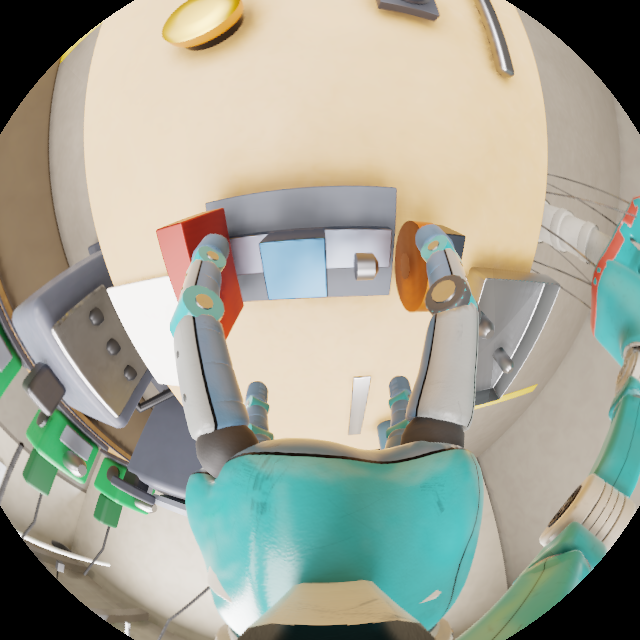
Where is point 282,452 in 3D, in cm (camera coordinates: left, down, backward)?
(0.6, 2.1, -3.0)

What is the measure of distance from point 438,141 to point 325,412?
24.22 inches

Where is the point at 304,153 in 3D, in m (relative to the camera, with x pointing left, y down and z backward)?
(0.020, -0.217, -0.234)

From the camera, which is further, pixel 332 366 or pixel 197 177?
pixel 332 366

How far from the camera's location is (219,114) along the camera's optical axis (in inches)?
7.48

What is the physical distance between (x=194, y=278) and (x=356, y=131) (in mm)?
290

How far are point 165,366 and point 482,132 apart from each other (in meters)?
0.793

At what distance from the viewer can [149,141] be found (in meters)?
0.192

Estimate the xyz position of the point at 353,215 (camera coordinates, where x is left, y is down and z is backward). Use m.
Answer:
(-0.040, -0.126, -0.246)

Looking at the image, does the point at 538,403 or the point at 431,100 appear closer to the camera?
the point at 431,100

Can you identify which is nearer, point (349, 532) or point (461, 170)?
point (349, 532)

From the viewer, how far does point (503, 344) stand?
0.420 m

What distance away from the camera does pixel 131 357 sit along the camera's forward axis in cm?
74.3

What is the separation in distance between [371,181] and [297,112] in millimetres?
140

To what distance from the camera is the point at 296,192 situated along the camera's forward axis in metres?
0.230

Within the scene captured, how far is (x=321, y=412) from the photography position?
54.7cm

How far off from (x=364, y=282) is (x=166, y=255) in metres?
0.239

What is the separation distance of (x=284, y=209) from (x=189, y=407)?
0.250 m

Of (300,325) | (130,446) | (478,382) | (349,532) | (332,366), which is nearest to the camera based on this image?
(349,532)

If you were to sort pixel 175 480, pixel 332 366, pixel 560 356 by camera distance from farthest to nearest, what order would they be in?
pixel 560 356
pixel 175 480
pixel 332 366

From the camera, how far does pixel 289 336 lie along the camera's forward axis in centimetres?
40.3

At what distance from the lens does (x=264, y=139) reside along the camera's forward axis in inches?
8.66

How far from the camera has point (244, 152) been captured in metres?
0.229
